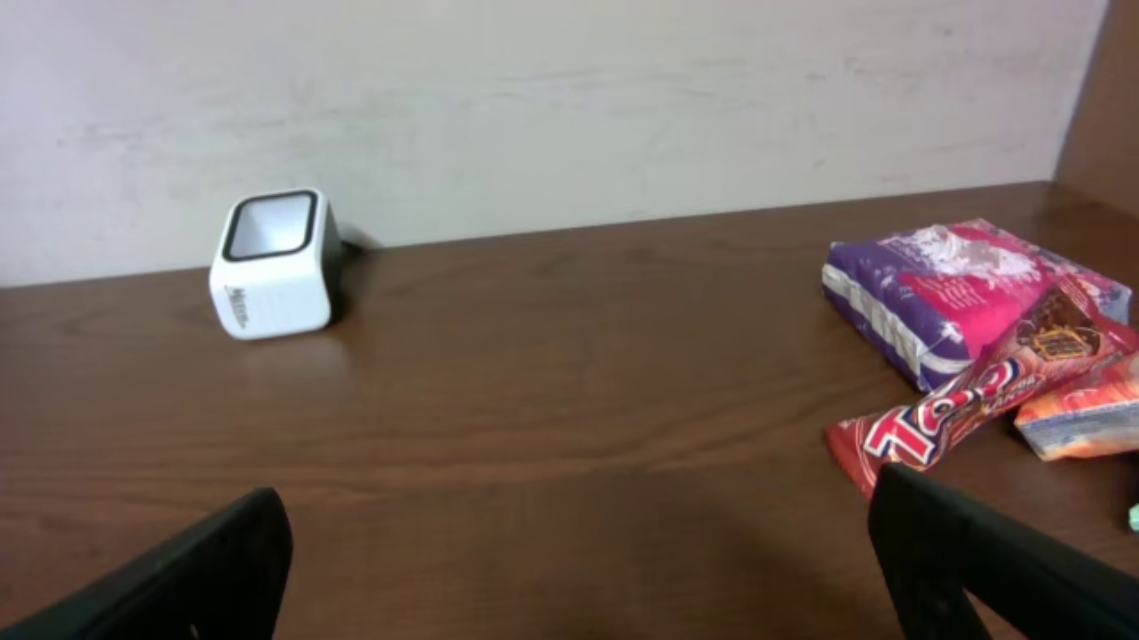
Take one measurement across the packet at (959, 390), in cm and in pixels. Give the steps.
True size ≈ 16.6 cm
Edge pixels: (837, 461), (1098, 312)
Size in the image = √((1098 - 837)² + (461 - 312)²) = 301 px
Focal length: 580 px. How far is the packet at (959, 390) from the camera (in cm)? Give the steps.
Depth = focal length × true size / size in the image = 580 × 16.6 / 301 = 32.0 cm
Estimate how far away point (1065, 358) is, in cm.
29.5
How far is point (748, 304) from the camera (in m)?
0.463
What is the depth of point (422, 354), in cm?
44.1
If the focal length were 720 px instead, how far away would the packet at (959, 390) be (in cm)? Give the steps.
Depth = focal length × true size / size in the image = 720 × 16.6 / 301 = 39.7 cm
